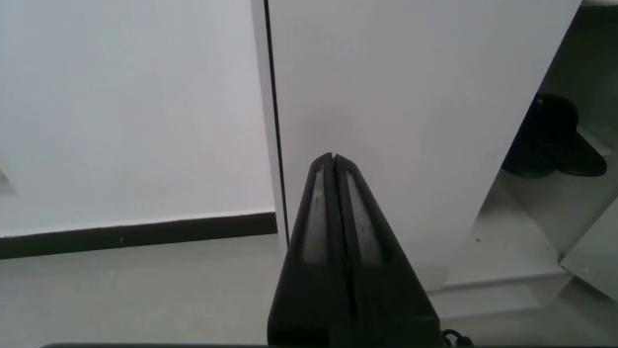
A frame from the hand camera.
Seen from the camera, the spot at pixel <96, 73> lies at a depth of 535 millimeters.
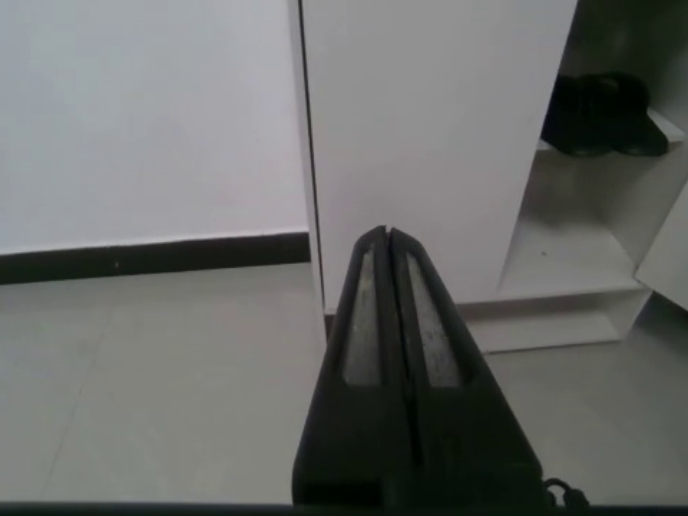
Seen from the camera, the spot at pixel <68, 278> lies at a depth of 932 millimeters.
